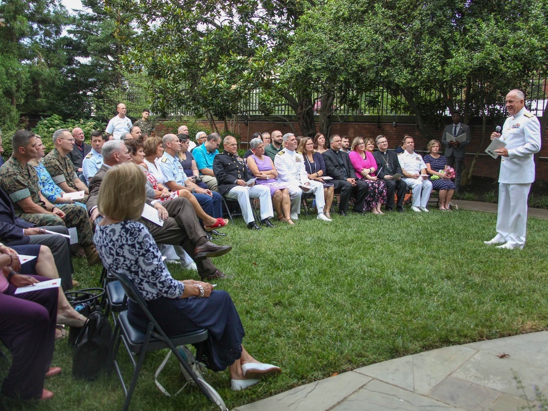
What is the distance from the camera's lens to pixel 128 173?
2.97m

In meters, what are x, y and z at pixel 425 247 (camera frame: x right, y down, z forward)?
(1.98, 0.55, 6.69)

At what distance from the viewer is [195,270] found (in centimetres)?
545

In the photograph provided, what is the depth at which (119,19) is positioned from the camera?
14265 millimetres

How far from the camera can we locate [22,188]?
5.12 metres

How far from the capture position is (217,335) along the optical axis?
10.0ft

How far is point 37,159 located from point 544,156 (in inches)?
456

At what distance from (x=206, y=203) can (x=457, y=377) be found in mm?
4635

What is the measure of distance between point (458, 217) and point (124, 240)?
755 cm

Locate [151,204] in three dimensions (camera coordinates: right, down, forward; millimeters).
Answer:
(-1248, -6, 5149)

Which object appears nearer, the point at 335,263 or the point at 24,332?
the point at 24,332

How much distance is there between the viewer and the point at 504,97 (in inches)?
482

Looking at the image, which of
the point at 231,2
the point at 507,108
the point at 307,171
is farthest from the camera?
the point at 231,2

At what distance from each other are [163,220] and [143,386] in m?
1.93

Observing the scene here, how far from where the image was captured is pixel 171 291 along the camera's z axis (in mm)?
2956

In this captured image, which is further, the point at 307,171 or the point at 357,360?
the point at 307,171

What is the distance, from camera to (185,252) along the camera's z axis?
566 cm

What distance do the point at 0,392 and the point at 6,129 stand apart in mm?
16545

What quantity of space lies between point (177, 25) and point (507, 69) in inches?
331

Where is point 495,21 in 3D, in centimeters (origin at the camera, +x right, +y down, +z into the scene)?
(458, -380, 1062)

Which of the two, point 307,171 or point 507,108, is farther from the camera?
point 307,171

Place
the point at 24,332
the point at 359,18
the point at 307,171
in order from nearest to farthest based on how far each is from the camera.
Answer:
the point at 24,332 → the point at 307,171 → the point at 359,18

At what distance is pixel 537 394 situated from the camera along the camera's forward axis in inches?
92.7
